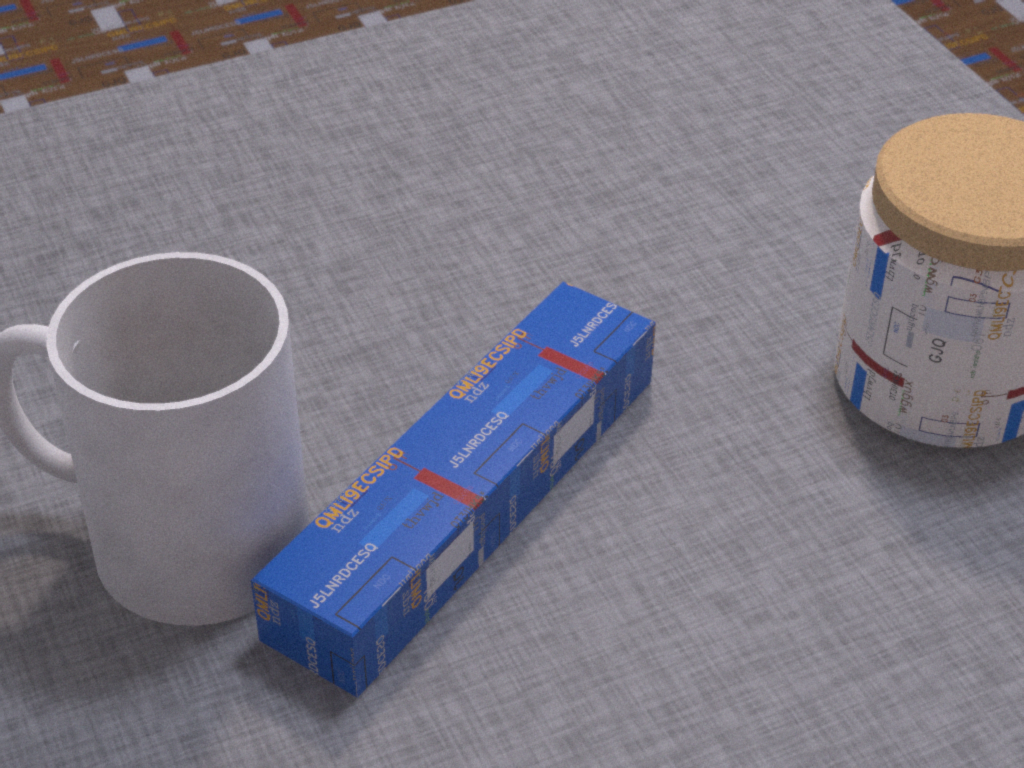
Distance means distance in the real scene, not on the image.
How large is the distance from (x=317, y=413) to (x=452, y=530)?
11.4 centimetres

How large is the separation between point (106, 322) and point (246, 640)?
0.121m

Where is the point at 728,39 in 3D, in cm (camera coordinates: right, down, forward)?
(11.0, -17.5, 92.6)

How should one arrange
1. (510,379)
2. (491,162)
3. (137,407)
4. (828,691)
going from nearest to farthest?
(137,407)
(828,691)
(510,379)
(491,162)

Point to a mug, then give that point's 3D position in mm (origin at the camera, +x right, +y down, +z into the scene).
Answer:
(173, 464), at (-109, 26, 590)

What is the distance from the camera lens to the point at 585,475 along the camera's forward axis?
70.0 cm

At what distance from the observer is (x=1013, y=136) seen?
0.686m

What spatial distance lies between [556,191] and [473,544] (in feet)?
0.765

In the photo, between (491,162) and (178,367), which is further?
(491,162)

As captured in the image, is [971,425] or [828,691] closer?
[828,691]

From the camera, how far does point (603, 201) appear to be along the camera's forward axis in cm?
82.7

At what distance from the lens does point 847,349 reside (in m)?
0.715

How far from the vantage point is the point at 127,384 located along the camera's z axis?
657 millimetres

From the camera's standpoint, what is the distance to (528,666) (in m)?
0.633

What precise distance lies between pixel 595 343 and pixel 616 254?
4.06 inches

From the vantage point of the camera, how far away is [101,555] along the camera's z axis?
0.642 metres

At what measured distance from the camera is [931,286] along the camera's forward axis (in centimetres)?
65.8

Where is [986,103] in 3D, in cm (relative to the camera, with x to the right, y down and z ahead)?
(23.0, -13.6, 88.5)
